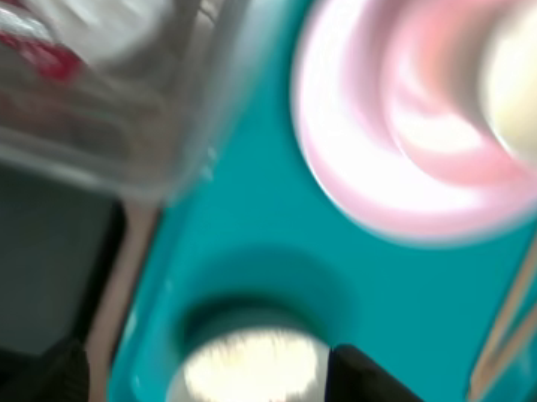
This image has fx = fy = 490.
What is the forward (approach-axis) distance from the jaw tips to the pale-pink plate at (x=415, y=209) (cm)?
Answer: 19.7
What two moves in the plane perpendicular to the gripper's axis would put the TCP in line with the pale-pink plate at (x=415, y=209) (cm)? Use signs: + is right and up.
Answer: [+12.8, -7.1]
